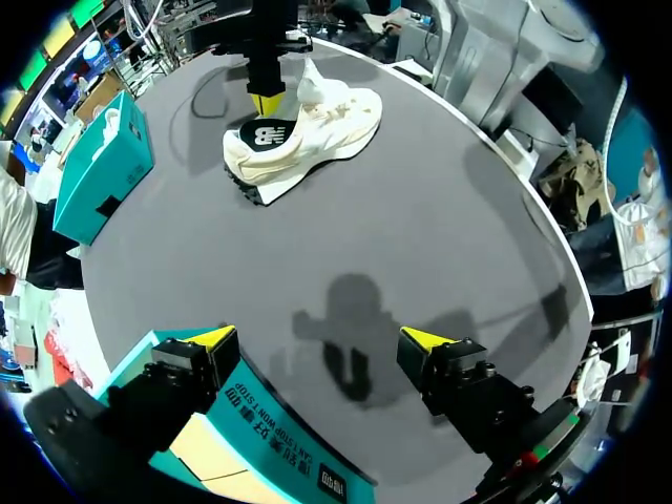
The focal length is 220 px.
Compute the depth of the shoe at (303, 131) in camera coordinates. By my estimate, the shoe at (303, 131) is 26cm from the camera.
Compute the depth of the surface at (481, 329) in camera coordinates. By my estimate, the surface at (481, 329) is 27cm from the camera.
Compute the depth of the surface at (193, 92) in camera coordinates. By my estimate, the surface at (193, 92) is 44cm from the camera.
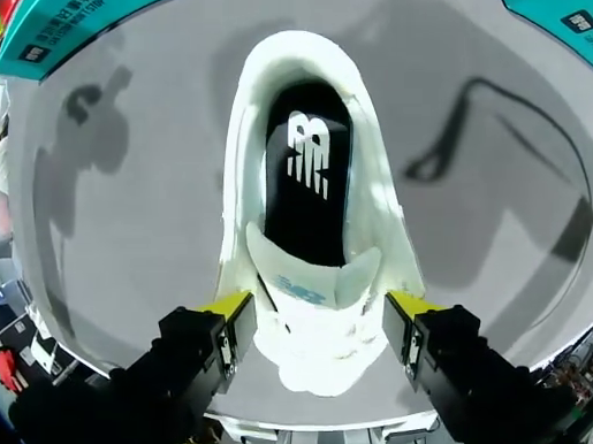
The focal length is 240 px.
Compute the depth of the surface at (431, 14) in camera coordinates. By my estimate, the surface at (431, 14) is 15cm from the camera.
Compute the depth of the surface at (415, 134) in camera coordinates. By my estimate, the surface at (415, 134) is 18cm from the camera.
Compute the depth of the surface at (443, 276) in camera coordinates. By my estimate, the surface at (443, 276) is 21cm from the camera.
